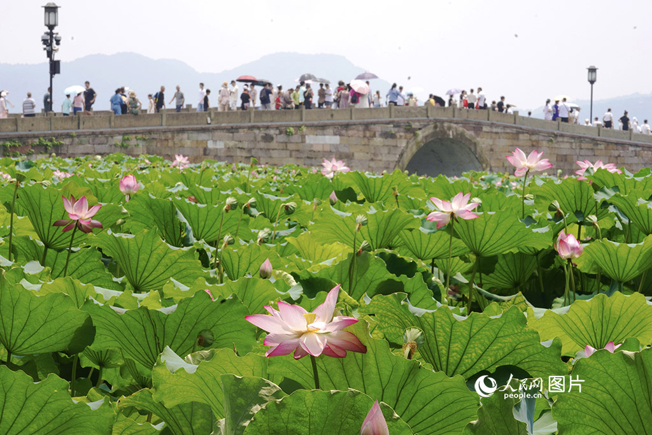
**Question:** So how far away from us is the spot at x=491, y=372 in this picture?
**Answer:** 221.4 centimeters

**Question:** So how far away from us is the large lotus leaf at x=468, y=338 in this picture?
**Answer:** 218.1 centimeters

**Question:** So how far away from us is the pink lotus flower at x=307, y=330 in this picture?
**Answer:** 187.8 centimeters

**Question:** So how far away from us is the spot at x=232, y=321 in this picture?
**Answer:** 225.3 centimeters

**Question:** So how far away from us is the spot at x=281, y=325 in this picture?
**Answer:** 188.9 centimeters

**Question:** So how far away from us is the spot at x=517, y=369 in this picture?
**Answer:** 220.4 centimeters

